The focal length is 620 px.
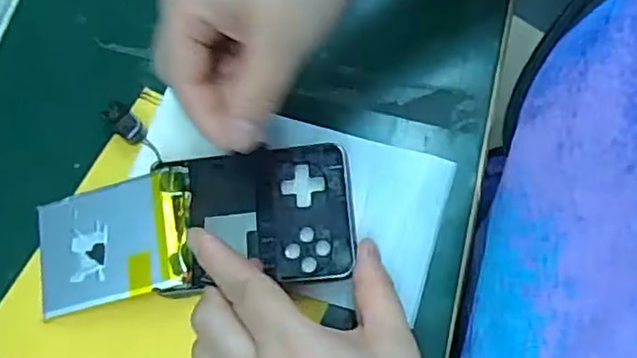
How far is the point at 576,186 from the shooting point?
22.6 cm

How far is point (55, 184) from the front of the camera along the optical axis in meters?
0.351

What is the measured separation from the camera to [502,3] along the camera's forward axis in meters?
0.376

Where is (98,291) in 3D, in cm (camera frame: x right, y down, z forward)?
(-11.1, 5.7, 31.4)

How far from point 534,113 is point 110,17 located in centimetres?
26.4

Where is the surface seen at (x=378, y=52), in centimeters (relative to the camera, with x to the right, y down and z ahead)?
(3.6, -7.6, 37.2)

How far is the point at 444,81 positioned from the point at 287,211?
0.398ft

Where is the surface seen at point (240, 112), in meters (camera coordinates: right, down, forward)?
(-0.035, -0.030, 0.277)

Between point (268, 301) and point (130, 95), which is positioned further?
point (130, 95)

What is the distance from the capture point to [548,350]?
214mm

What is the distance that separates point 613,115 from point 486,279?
8.3 centimetres

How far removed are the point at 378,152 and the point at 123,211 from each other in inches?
5.51

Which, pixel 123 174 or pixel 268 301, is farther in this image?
pixel 123 174

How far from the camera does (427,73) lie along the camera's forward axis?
0.368m

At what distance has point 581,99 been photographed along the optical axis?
23.5 cm

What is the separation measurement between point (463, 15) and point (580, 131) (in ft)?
0.581

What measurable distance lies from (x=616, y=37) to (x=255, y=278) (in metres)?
0.174

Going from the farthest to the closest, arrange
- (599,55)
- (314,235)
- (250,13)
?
(314,235)
(250,13)
(599,55)

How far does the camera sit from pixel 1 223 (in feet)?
1.139

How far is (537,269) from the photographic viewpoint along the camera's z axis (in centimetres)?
23.1

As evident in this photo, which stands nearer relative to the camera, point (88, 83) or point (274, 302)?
point (274, 302)

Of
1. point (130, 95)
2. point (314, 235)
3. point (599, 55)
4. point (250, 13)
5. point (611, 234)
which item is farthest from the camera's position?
point (130, 95)

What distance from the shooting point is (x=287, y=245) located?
326 millimetres
